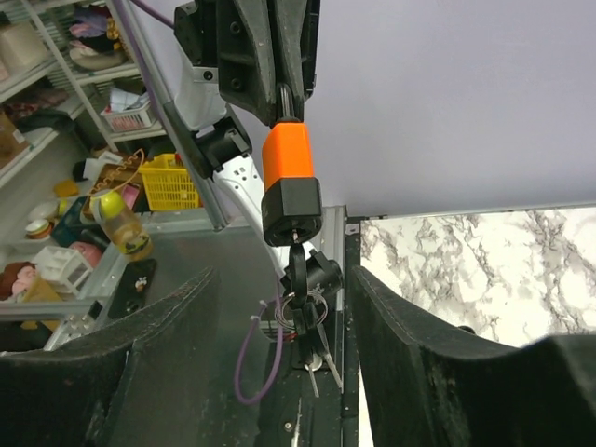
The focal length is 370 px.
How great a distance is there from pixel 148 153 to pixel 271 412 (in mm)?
2137

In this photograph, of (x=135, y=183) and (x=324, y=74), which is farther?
(x=135, y=183)

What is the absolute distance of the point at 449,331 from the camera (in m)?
0.080

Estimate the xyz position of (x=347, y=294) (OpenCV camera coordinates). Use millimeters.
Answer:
(88, 128, 677)

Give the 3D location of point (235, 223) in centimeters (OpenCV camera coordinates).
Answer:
(-15.7, -0.4, 88.2)

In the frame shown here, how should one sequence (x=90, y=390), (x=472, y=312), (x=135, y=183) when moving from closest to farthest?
(x=90, y=390), (x=472, y=312), (x=135, y=183)

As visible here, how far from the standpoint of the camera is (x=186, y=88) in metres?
0.482

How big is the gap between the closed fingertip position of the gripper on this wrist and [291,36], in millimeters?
114

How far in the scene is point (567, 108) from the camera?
63.7 centimetres

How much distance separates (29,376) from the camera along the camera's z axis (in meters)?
0.046

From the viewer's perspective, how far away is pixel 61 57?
203.3 cm

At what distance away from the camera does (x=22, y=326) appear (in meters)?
0.798

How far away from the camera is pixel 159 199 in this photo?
194.6cm

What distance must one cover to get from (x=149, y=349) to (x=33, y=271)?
78.54 inches

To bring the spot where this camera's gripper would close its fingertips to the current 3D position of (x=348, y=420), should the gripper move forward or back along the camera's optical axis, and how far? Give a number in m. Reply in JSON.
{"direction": "forward", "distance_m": 0.369}

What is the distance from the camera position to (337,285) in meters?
0.554

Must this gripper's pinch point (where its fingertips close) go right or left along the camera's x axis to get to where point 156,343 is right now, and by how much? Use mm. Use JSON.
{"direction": "left", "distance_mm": 27}

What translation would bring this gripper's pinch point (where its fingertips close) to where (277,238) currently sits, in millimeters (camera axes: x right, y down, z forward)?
(-4, -14, 8)

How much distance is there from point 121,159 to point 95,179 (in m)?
0.190

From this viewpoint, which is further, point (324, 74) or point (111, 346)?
point (324, 74)

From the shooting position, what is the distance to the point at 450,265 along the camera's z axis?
26.46 inches

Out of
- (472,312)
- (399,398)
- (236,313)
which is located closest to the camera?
(399,398)

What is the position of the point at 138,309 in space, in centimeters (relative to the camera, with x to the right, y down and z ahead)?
(-32.8, 17.0, 73.6)

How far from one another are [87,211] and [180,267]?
1.586m

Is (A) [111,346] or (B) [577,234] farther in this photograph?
(B) [577,234]

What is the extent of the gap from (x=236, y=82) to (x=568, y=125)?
2.270ft

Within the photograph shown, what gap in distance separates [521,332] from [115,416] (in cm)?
63.0
